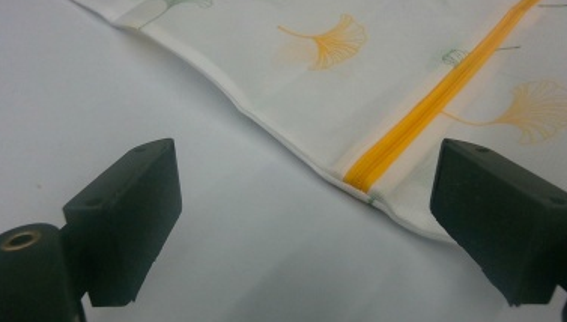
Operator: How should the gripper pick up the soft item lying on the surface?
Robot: Pinch a raised edge gently
Operator: Estimate depth: the orange zipper at (430,106). Tell me briefly.
Robot: 179mm from the camera.
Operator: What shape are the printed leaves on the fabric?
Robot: Fan-shaped
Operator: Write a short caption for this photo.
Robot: Gripper above a patterned white fabric item
Operator: I want to know how far the spot at pixel (235,95) is from the camera. Tell me briefly.
Robot: Maybe 189mm.
